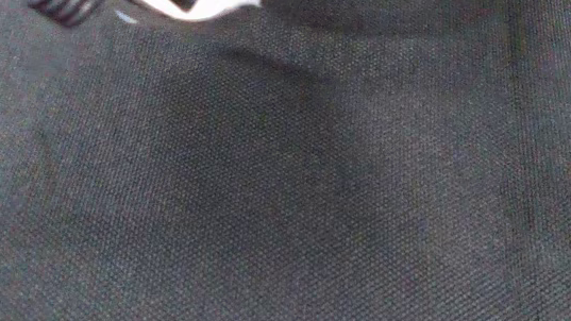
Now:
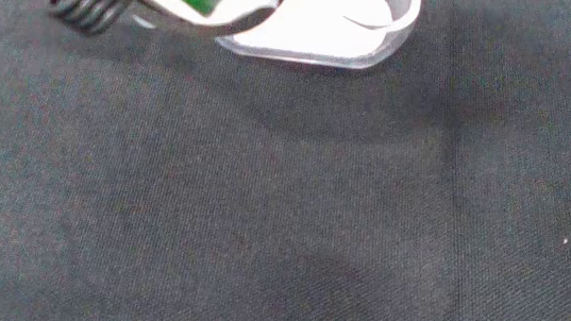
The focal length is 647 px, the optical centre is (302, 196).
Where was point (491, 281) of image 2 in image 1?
[567, 193]
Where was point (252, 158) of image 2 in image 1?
[267, 56]
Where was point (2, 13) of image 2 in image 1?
out of view
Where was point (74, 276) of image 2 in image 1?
[51, 192]
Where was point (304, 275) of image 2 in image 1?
[336, 190]
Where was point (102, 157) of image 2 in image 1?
[84, 54]
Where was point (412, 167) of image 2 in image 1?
[461, 64]
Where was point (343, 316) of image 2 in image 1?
[387, 236]
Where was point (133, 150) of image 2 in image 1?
[121, 46]
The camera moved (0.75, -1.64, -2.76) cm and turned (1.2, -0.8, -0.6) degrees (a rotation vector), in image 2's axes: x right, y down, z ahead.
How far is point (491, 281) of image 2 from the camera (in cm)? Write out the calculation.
In image 1: (567, 193)
Lens distortion: small
With the camera's turn undone = (567, 193) rotated by (-1.2, 0.8, 0.6) degrees = (578, 209)
Parallax in x = 578 - 491 = 87 px
Pixels from centre = 578 - 302 = 276 px
Depth = (focal length * move right - pixels from centre * move ahead) / parallax = (647 * 0.75 - 276 * (-2.76)) / 87 = (485.25 - (-761.76)) / 87 = 1247.01 / 87 = 14.3 cm
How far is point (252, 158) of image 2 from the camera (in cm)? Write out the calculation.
In image 1: (267, 56)
Lens distortion: small
With the camera's turn undone = (267, 56) rotated by (-1.2, 0.8, 0.6) degrees = (278, 70)
Parallax in y = 70 - 158 = -88 px
Pixels from centre = 70 - 196 = -126 px
Depth = (focal length * move down - pixels from centre * move ahead) / parallax = (647 * (-1.64) - (-126) * (-2.76)) / (-88) = (-1061.08 - 347.76) / (-88) = -1408.84 / (-88) = 16.0 cm
